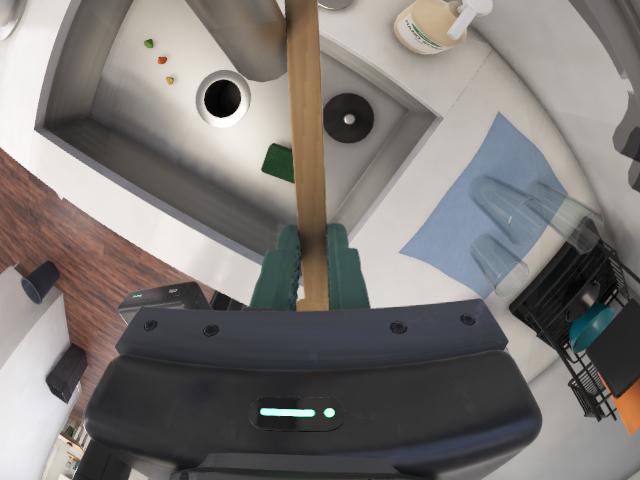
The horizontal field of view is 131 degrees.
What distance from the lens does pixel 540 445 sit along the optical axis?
57.0 cm

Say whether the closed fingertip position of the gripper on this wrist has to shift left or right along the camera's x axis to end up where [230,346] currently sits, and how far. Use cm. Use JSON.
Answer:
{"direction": "left", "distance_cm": 1.9}

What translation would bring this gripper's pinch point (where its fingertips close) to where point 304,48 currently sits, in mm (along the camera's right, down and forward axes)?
(-4, -88, -55)

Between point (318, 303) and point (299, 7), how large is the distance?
0.551 feet

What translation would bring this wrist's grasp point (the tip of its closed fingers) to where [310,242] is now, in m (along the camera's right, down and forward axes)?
(-0.002, 0.002, -0.008)

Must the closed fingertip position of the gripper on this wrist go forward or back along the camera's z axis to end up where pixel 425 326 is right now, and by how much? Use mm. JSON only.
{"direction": "back", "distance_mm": 95}

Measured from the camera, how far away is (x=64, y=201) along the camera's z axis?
136.4cm

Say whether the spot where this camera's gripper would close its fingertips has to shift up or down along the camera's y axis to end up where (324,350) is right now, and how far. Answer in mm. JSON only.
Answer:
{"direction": "down", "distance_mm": 27}

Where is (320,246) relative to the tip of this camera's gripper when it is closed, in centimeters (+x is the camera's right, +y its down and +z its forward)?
(0.4, 0.4, -0.7)

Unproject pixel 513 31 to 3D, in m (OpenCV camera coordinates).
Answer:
(0.253, -0.273, 0.232)

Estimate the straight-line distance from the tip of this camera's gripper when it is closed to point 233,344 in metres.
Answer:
0.10

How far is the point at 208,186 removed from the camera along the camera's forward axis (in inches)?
24.26

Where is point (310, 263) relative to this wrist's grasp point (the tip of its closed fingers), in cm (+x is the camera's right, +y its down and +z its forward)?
(-0.2, 1.4, -0.1)

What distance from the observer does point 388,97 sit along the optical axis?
0.54 metres

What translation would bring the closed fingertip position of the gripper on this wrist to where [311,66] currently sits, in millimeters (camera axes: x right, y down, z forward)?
(0, -80, -51)

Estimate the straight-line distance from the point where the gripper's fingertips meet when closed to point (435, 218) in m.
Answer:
0.35

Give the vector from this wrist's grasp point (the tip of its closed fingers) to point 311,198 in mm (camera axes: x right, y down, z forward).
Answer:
(-1, -21, -20)

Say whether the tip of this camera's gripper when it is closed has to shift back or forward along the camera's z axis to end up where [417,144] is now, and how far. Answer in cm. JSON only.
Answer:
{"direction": "forward", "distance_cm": 25.3}
